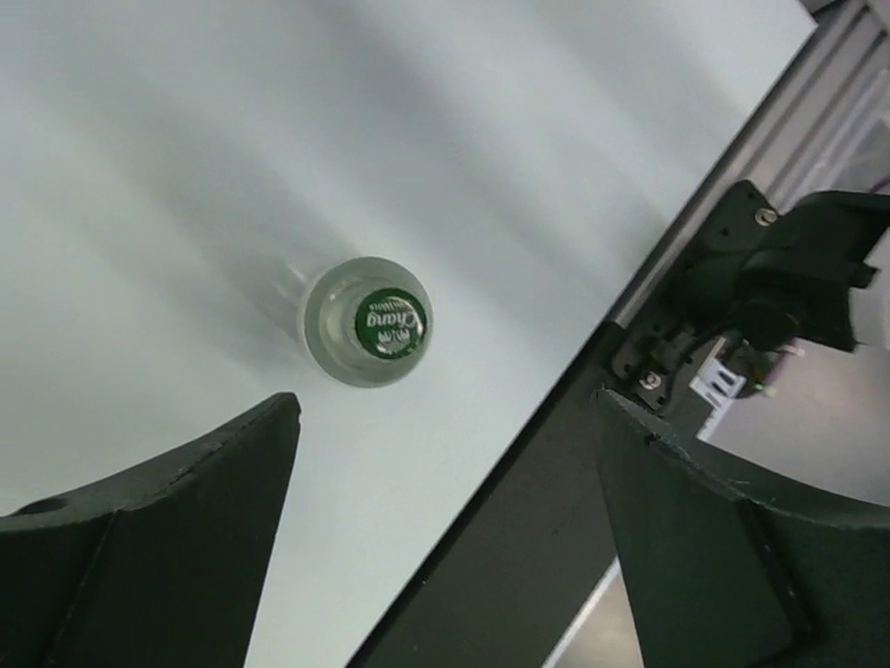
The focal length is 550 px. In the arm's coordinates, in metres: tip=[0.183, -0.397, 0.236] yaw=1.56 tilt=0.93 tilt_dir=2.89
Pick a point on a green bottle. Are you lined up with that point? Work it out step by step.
Green bottle: at (366, 319)
Spot straight below the gripper: (388, 383)
Error right in the image ≈ -0.012 m
Error up in the image ≈ 0.025 m
Image right, in the arm's axes = (cos(yaw), sin(yaw)) = (cos(1.56), sin(1.56)) = (0.011, 1.000)
Image up, in the arm's axes = (-sin(yaw), cos(yaw)) = (-1.000, 0.011)
Move = error right · image right + error up · image up = -0.012 · (0.011, 1.000) + 0.025 · (-1.000, 0.011) = (-0.025, -0.012) m
Target = tip + move = (0.183, -0.397) + (-0.025, -0.012) = (0.158, -0.409) m
Length of the move = √((-0.025)² + (-0.012)²) = 0.028 m
Lined up (within 0.02 m)? 0.028 ≥ 0.02, so no
